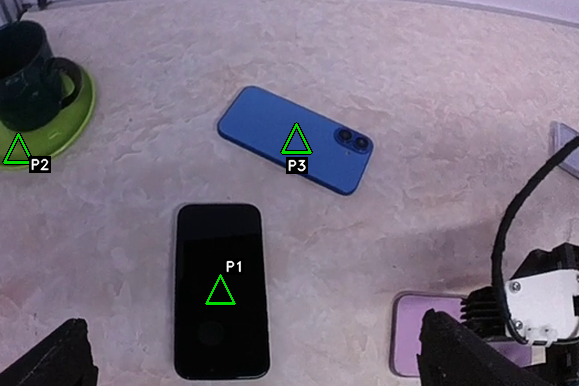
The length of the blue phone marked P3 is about 5.8 in.
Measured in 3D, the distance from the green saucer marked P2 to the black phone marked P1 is 9.9 in.
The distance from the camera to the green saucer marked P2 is 14.0 in.
